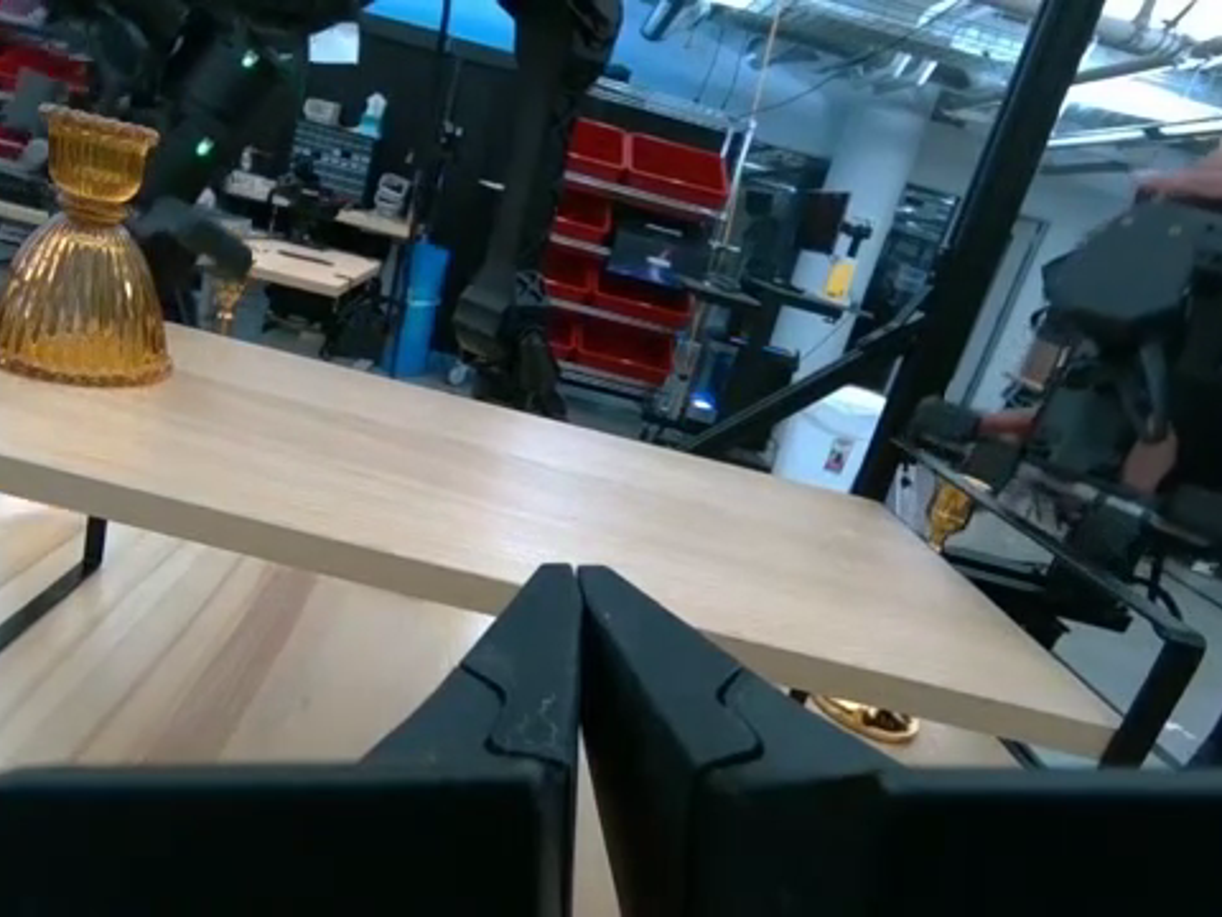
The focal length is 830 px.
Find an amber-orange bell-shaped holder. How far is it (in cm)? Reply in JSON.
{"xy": [75, 314], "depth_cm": 28.9}
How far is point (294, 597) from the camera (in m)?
0.478
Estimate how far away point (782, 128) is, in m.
3.843
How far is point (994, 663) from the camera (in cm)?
25.9
